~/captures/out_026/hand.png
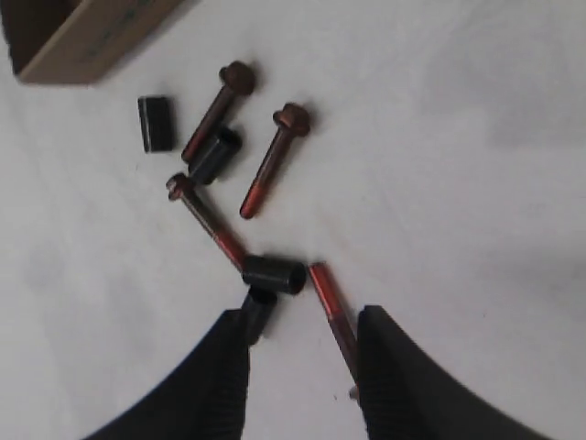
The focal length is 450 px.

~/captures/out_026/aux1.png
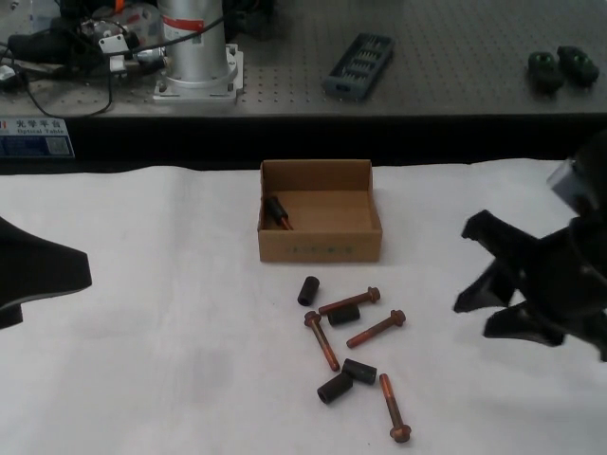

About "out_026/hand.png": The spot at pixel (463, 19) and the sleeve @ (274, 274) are 0.151 metres apart.
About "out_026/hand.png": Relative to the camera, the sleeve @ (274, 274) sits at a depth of 0.242 metres.
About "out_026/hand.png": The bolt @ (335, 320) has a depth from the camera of 0.234 metres.
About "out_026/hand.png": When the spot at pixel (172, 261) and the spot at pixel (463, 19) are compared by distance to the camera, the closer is the spot at pixel (463, 19).
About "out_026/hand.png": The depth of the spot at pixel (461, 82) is 0.191 metres.
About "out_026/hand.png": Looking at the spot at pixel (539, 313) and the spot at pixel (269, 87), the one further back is the spot at pixel (269, 87).
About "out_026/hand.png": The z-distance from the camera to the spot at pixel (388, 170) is 0.214 metres.
